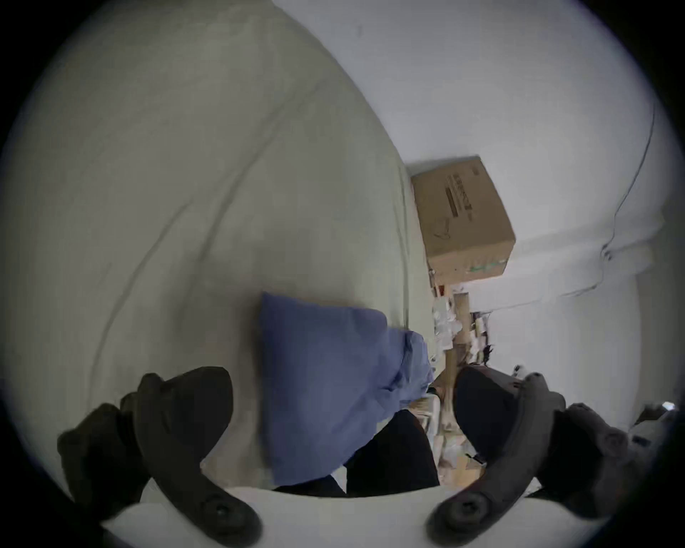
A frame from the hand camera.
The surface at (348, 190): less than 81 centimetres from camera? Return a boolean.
True

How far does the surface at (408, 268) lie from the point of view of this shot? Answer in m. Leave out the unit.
0.576

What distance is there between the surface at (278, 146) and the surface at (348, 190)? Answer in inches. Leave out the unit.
6.1

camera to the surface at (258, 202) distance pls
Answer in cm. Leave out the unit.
16.7

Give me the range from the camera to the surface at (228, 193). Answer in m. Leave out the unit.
0.141

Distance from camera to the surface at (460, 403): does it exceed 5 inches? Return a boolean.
False

